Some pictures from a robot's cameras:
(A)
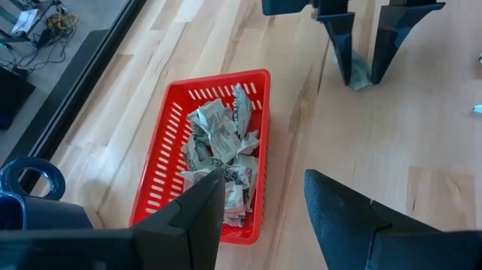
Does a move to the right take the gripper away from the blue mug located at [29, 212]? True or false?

True.

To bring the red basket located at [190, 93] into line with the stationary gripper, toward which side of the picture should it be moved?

Right.

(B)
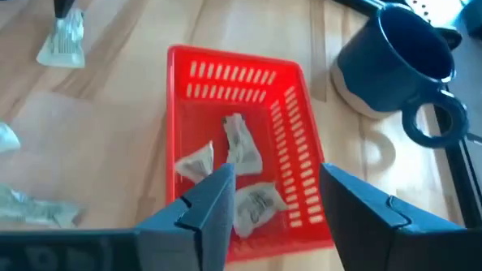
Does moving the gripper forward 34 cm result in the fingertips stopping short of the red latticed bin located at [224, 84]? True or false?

False.

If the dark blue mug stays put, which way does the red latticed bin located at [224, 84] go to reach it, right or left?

Right.

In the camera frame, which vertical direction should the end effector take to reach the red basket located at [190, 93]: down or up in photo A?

Up.

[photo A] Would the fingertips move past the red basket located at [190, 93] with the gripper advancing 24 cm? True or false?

True.

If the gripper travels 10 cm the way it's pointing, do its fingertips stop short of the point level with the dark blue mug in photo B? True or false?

True.

